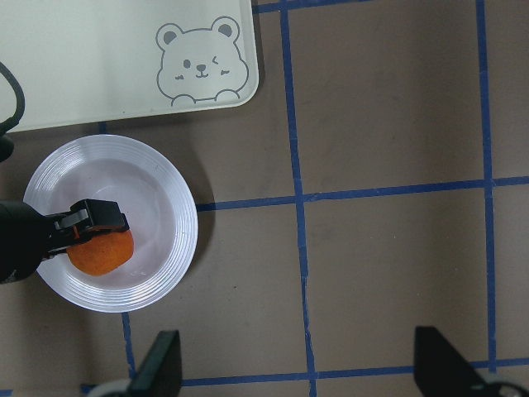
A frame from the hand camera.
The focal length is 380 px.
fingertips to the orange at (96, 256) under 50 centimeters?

yes

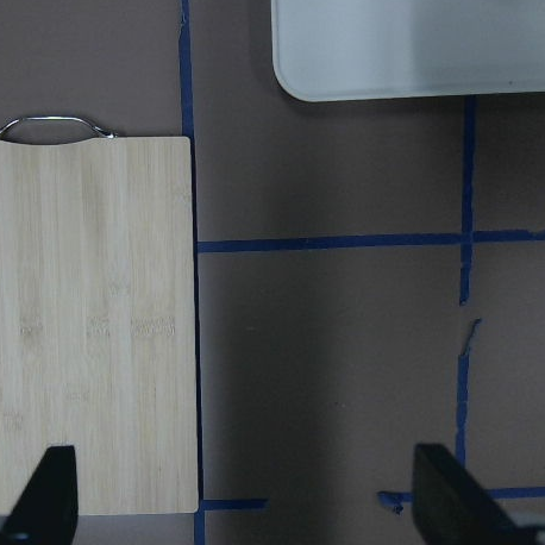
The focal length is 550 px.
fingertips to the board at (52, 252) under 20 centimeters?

no

